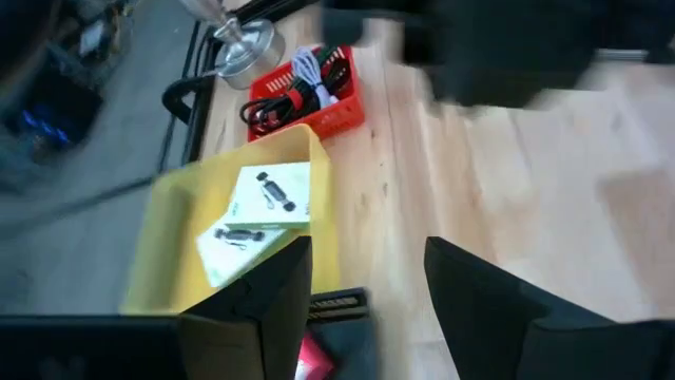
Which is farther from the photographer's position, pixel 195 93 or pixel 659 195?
pixel 195 93

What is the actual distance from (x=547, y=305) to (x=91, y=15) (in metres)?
5.164

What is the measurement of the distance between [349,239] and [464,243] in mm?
118

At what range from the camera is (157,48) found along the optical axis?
3108 millimetres

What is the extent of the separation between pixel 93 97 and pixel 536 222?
3788 millimetres

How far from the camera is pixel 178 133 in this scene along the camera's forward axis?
7.515 feet

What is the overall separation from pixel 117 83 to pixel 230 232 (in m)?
3.575

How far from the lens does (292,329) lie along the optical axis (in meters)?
0.081

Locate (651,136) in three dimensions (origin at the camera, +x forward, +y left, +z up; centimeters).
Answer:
(27.7, -25.6, 4.7)

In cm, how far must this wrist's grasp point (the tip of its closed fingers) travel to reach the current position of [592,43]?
10.7

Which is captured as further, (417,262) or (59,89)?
(59,89)

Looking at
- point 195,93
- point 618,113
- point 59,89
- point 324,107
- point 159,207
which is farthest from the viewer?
point 59,89

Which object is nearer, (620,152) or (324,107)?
(620,152)

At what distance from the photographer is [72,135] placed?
286.3cm

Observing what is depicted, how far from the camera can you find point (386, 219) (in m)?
0.357

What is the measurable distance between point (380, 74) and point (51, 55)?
3891 millimetres

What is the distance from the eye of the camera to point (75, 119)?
288.7 centimetres

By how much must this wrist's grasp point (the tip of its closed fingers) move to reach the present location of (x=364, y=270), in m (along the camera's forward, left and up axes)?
(0.234, -0.015, -0.059)

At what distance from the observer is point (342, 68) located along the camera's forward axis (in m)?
0.432

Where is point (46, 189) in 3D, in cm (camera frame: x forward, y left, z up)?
(290.9, 252.3, 3.4)

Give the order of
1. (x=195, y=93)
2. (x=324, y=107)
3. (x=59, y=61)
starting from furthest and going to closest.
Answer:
(x=59, y=61)
(x=195, y=93)
(x=324, y=107)

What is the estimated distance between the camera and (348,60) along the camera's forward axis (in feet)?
1.413

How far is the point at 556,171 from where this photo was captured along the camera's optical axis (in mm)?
299

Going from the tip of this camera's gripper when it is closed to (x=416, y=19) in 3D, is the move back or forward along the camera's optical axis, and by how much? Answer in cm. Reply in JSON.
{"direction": "forward", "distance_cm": 7.2}

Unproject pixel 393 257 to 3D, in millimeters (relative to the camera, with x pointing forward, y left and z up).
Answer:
(336, -53, -62)

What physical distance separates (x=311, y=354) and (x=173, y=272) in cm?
25.5

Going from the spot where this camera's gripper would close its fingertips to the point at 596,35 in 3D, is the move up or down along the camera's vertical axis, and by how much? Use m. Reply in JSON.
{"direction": "up", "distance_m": 0.074}
